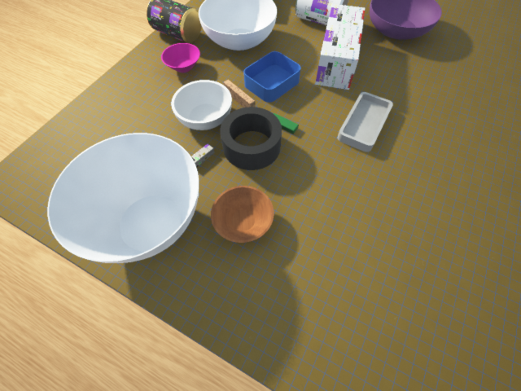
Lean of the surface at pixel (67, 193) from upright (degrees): 17
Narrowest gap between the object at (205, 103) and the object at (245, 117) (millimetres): 10
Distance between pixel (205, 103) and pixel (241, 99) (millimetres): 76
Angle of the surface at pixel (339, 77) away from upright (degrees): 0
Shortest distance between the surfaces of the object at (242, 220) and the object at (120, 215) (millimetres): 30
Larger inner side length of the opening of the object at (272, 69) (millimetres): 99
